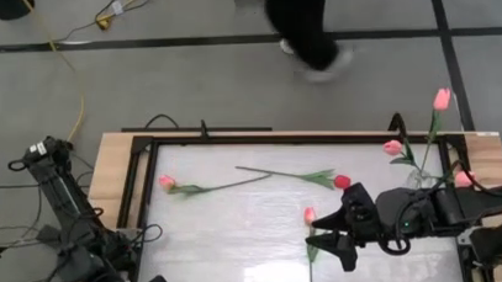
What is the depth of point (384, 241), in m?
0.68
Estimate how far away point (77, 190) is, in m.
0.89
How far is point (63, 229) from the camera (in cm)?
77.8
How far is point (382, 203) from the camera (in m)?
0.60
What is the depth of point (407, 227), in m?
0.61
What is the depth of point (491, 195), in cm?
64.6
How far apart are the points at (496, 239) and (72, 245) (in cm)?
86.2
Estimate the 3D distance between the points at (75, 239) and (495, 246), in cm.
88.4
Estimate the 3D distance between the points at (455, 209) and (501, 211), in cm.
8.4
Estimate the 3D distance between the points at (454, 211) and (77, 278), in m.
0.65
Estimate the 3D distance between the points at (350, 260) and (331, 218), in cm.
13.6
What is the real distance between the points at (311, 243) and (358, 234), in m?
0.09
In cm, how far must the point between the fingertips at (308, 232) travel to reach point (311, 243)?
3.6
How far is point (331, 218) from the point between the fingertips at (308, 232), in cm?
5.1
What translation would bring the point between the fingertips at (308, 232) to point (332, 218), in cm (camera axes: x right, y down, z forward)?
4.5, -2.5, 0.9
